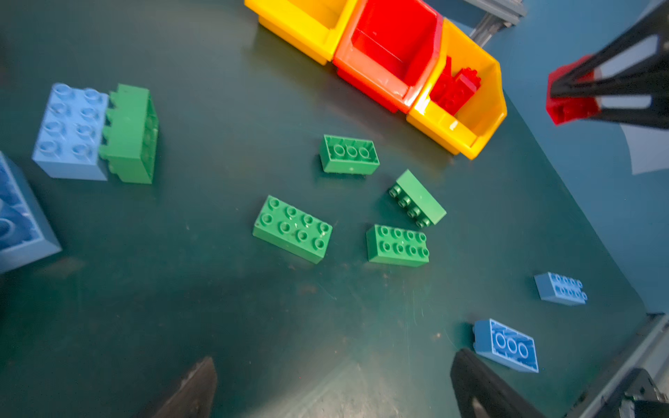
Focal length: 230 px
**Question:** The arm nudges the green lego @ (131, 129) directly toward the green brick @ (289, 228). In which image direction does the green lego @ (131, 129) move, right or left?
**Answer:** Right

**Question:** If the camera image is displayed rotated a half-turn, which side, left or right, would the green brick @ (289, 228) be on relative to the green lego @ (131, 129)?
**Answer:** Left

